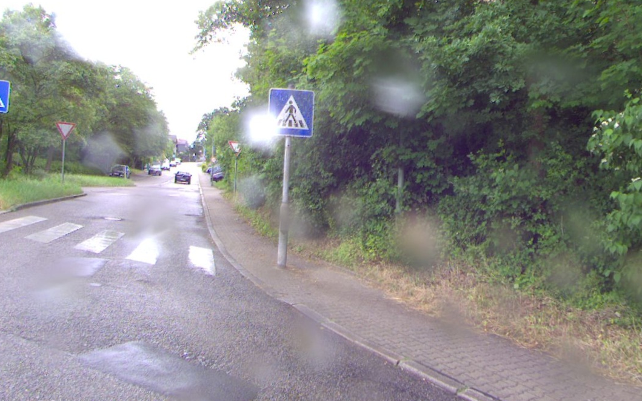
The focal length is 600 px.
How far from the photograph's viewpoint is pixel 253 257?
12.3m

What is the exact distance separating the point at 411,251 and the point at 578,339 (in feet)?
13.6

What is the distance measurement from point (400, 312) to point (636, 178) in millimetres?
3325

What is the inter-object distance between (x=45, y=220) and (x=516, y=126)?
37.3 ft

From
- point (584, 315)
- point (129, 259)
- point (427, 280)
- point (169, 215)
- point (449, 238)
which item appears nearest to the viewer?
point (584, 315)

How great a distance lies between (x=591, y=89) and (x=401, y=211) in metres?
4.08

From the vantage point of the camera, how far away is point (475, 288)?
8.80 metres

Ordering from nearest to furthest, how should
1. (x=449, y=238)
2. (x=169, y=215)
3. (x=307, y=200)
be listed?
1. (x=449, y=238)
2. (x=307, y=200)
3. (x=169, y=215)

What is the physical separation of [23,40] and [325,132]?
39.2 feet

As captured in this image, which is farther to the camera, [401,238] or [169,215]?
[169,215]

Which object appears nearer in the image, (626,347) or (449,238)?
(626,347)

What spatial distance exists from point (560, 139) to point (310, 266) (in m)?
4.97

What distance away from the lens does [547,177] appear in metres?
9.29

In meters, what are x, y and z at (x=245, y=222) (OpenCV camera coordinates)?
(-2.48, 0.72, 20.22)

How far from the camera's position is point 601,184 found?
28.3ft

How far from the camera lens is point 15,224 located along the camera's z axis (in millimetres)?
13509

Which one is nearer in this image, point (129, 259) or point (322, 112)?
point (129, 259)

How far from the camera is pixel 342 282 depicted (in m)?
9.89

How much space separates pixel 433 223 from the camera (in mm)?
10582

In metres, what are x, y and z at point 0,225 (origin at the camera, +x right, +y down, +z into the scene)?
(-6.77, 0.51, 13.10)

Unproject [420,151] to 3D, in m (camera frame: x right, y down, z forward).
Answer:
(1.81, -0.86, 10.75)

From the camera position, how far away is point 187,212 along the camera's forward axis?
78.5 feet

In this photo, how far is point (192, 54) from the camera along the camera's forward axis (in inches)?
1218
